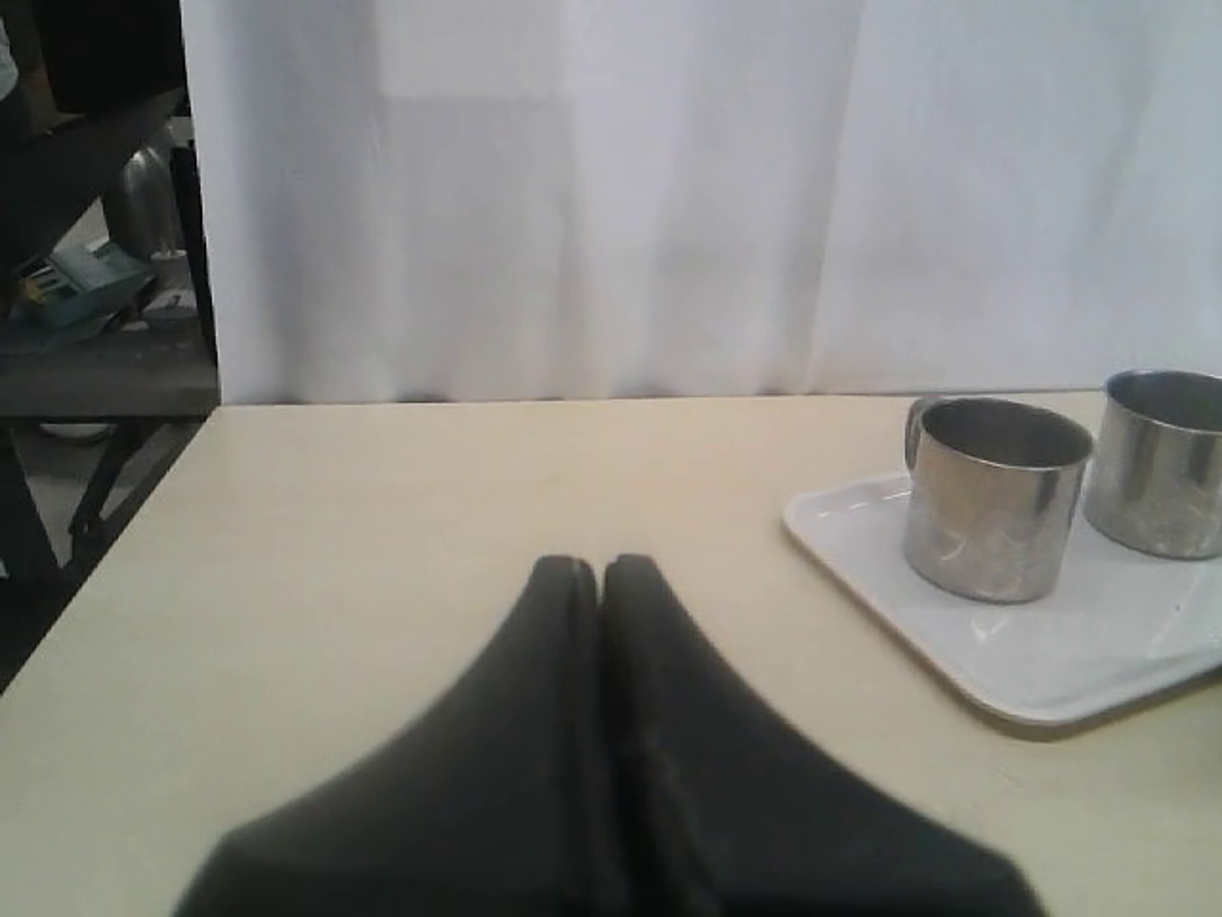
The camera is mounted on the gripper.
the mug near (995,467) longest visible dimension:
10.6 centimeters
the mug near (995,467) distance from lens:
43.9 centimeters
